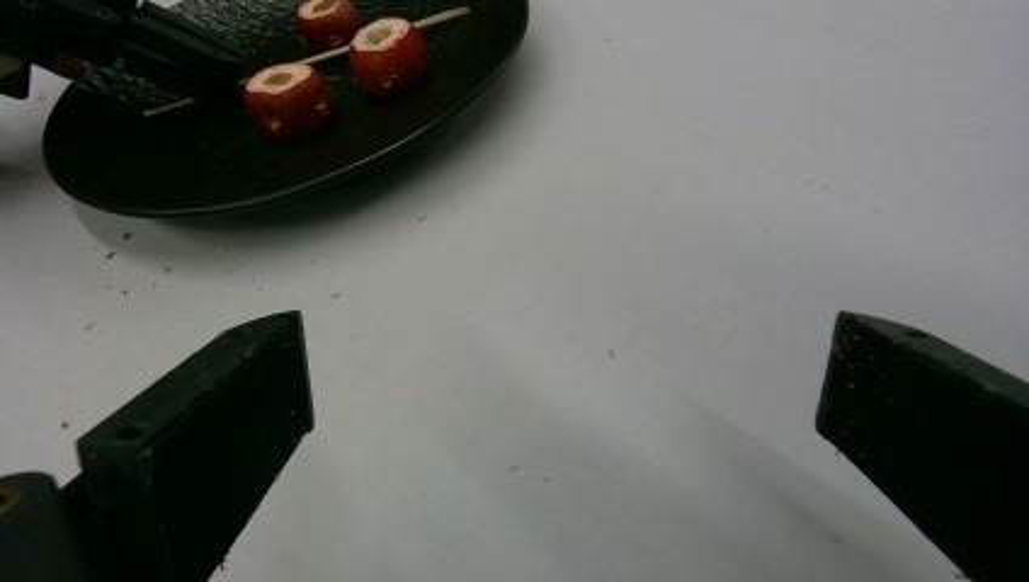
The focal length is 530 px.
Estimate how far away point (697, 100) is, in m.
0.198
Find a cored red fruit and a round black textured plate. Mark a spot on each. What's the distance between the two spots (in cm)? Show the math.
Cored red fruit: at (387, 44), depth ≈ 19.8 cm
Round black textured plate: at (183, 163), depth ≈ 20.1 cm
Difference across the image ≈ 9.1 cm
Depth difference = 20.1 − 19.8 = 0.3 cm
Straight-line distance = √(difference across the image² + depth difference²) = √(9.1² + 0.3²) = 9.1 cm
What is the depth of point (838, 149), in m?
0.170
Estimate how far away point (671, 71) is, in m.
0.211
